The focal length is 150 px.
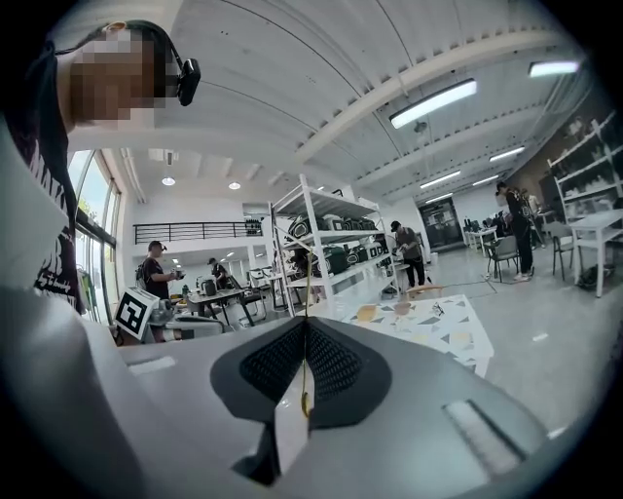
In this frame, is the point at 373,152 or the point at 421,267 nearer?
the point at 373,152

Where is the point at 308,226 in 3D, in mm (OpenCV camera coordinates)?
(-13, -174, 1348)

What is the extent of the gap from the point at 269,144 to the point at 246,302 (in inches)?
102.68

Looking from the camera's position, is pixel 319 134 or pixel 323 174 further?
pixel 323 174

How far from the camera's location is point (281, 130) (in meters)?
1.605

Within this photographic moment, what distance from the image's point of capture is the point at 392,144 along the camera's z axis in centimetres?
218.5

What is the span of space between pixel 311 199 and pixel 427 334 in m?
1.432

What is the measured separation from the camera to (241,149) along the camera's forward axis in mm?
1521

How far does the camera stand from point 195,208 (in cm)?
553.0

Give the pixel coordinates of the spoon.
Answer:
(304, 374)

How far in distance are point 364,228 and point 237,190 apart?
6608mm

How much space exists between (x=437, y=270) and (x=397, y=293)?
7.734ft

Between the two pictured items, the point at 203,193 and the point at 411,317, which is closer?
the point at 411,317

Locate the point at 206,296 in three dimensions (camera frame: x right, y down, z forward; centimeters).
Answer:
(-134.3, 67.4, 163.9)

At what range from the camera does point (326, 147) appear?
6.920 feet

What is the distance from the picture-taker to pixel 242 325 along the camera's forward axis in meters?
2.456

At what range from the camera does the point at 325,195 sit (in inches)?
57.02

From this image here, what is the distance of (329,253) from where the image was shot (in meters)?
1.405
